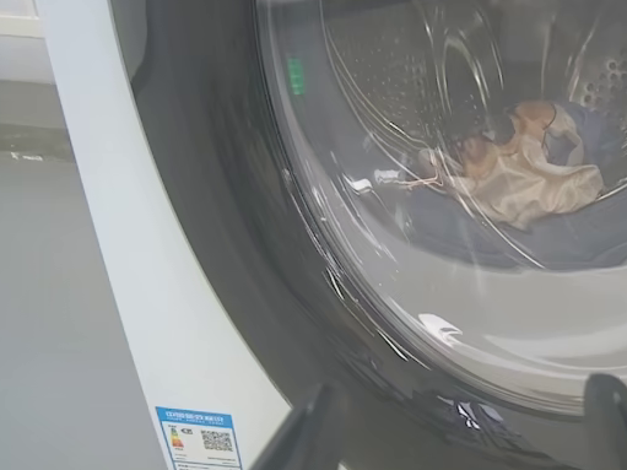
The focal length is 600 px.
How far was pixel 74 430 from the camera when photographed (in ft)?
2.450

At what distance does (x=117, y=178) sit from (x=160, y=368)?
0.172 m

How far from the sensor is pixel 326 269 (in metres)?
0.414

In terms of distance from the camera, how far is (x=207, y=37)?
1.258 ft

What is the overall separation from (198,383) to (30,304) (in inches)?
20.23

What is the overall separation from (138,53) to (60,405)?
0.541 metres

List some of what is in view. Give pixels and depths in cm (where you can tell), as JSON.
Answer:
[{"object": "clothes", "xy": [525, 178]}, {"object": "blue label", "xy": [199, 447], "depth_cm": 59.1}]

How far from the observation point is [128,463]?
0.694 metres

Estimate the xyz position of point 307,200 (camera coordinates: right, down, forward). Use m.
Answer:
(-0.001, -0.021, 0.403)

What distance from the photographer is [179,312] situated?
1.683 feet

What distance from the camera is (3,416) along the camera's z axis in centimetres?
77.3

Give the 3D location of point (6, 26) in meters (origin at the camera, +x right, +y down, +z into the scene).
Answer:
(-0.566, -0.391, 1.401)

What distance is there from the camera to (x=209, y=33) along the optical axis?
38.1 centimetres

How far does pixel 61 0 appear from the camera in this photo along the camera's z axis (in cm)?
41.5
